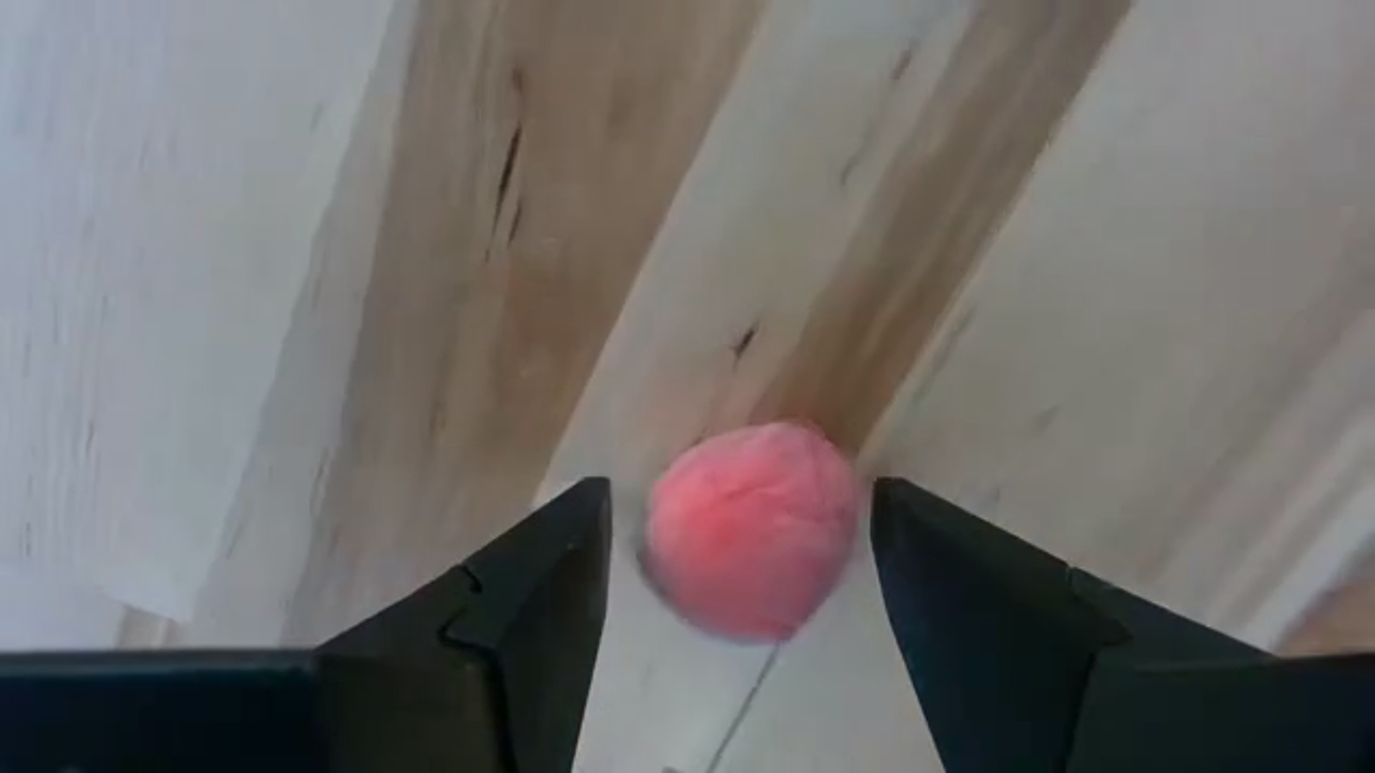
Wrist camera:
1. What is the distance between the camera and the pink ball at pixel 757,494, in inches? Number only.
3.8
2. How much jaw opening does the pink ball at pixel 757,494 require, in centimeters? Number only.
3.0
